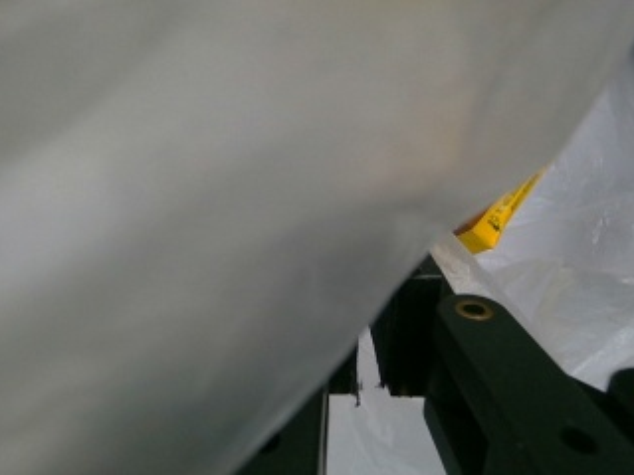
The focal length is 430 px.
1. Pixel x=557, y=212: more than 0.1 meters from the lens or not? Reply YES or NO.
YES.
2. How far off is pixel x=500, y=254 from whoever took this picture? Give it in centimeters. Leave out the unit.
29.9
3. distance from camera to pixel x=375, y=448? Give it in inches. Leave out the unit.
9.5
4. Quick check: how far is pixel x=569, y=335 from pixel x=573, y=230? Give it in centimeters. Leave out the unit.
8.0
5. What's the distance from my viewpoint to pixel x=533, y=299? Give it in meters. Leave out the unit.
0.295
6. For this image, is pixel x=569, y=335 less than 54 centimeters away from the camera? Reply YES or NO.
YES.
